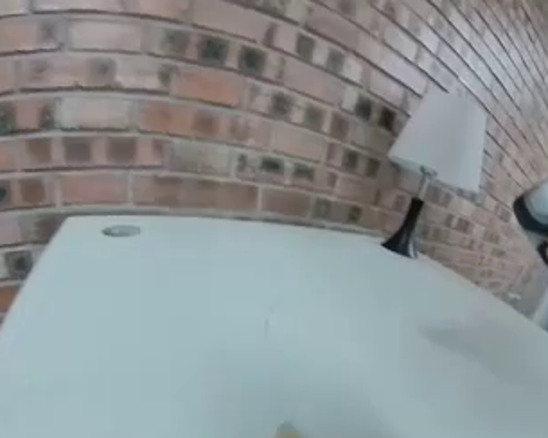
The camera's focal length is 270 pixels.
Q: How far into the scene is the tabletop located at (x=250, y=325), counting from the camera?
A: Approximately 213 mm.
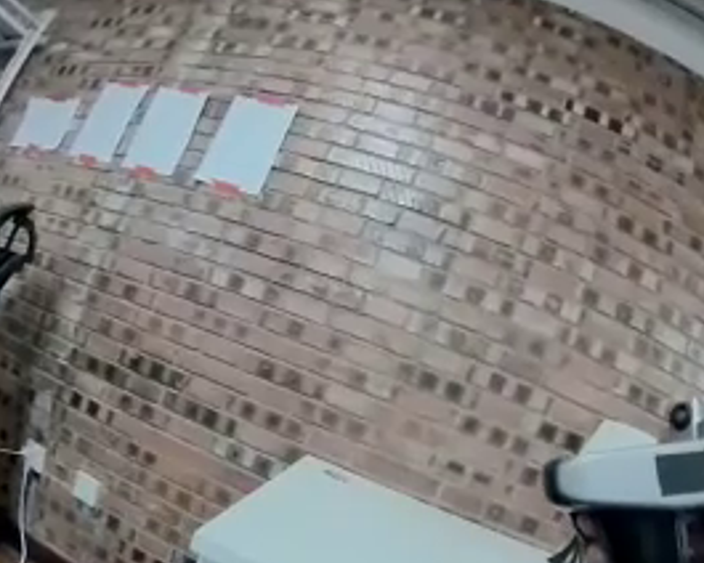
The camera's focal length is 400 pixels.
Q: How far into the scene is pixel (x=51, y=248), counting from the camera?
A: Approximately 1206 mm.
